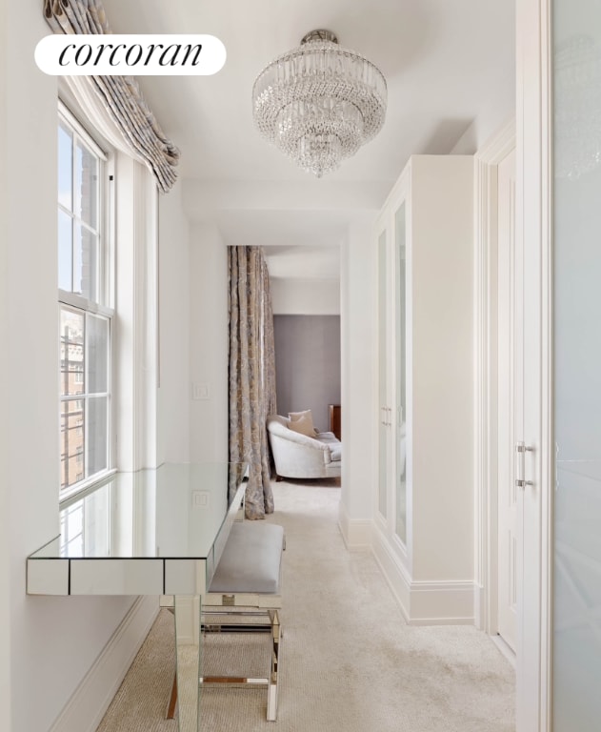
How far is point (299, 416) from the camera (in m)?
6.54
